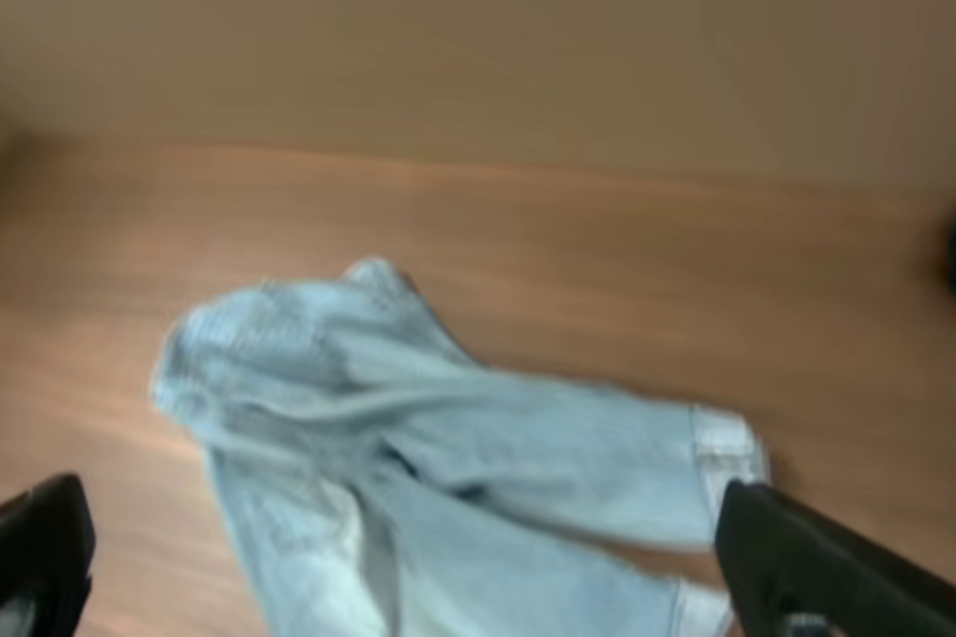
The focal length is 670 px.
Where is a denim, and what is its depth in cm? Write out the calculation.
Pixel: (421, 470)
Edges: (205, 448), (760, 448)
Size in pixels = 760 - 205 = 555 px
Physical size ~ 46.7 cm
Depth = focal length * physical size / size in pixels = 670 * 46.7 / 555 = 56.4 cm
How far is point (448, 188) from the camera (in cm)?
71.7
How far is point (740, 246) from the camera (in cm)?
59.2
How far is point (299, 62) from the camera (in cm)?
67.0
